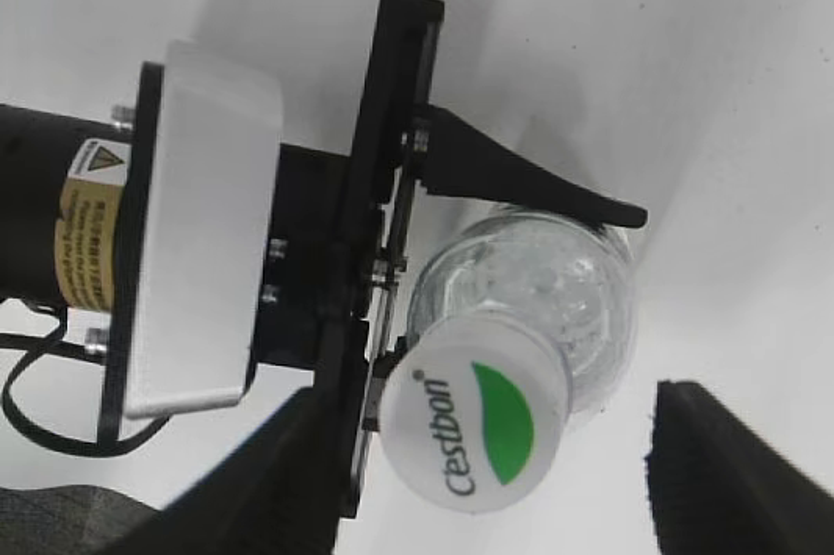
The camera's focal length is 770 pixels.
Set the gripper width for the white cap: how wide is it?
[A] 30 mm
[B] 60 mm

[A]

